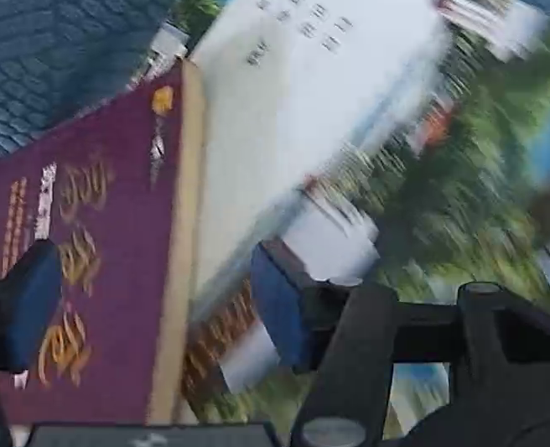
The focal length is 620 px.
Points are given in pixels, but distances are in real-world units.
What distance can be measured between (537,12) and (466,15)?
0.03m

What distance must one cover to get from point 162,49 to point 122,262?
108 millimetres

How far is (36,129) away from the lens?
30.3cm

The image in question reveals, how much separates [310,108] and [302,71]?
0.057ft

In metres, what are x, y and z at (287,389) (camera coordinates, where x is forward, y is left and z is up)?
(0.177, -0.005, -0.048)

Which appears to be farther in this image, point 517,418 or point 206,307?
point 206,307

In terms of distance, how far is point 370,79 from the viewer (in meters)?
0.20

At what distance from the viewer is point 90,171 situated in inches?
10.11

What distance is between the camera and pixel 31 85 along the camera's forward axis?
0.935 feet

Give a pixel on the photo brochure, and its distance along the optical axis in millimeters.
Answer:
(479, 175), 166 millimeters

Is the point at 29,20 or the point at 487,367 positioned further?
the point at 29,20

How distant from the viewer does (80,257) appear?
0.24 metres

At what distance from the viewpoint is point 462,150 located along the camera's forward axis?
0.561ft

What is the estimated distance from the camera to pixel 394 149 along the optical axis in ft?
0.61

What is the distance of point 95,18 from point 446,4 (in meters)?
0.16

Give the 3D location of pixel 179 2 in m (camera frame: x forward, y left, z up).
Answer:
(0.276, 0.043, 0.103)

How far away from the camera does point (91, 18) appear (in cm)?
26.8

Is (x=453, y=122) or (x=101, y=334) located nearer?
(x=453, y=122)
